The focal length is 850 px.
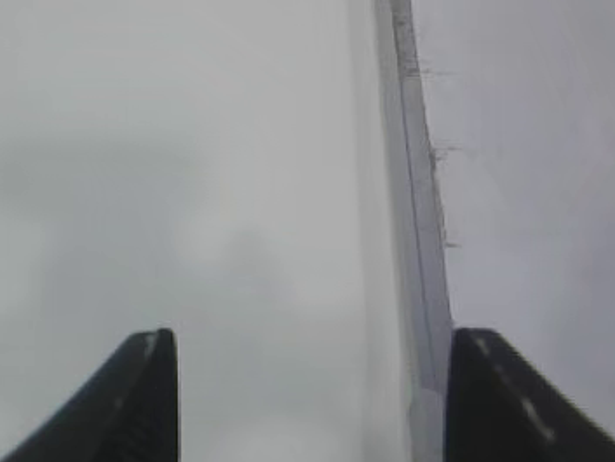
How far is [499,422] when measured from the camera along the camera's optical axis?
95mm

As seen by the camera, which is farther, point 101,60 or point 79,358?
point 101,60

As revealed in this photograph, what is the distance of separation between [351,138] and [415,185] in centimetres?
4.0

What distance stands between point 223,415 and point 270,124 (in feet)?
0.472

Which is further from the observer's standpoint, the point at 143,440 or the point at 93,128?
the point at 93,128

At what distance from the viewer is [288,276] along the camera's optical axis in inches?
14.19

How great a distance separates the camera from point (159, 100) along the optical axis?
16.20 inches

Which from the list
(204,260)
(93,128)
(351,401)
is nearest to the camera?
(351,401)

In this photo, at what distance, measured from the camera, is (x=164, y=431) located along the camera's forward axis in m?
0.111

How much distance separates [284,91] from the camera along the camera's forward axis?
0.418 meters

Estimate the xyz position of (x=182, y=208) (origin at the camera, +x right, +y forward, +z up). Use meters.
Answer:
(-0.055, 0.377, 0.010)

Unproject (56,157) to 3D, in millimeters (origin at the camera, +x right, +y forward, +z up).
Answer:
(-115, 390, 34)

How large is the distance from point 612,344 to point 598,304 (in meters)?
0.018

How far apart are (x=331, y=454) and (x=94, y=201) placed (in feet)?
0.494

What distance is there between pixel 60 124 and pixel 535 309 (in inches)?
9.05

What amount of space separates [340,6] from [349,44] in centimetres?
2.9

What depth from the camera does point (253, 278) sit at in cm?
35.9

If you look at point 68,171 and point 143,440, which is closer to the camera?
point 143,440

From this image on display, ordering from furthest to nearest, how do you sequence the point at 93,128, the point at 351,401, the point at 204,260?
the point at 93,128, the point at 204,260, the point at 351,401

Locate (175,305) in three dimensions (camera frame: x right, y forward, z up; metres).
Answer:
(-0.054, 0.351, -0.030)

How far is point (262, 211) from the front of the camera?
37.8 centimetres

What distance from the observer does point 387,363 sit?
34.0 cm

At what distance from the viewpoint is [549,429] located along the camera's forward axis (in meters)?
0.091
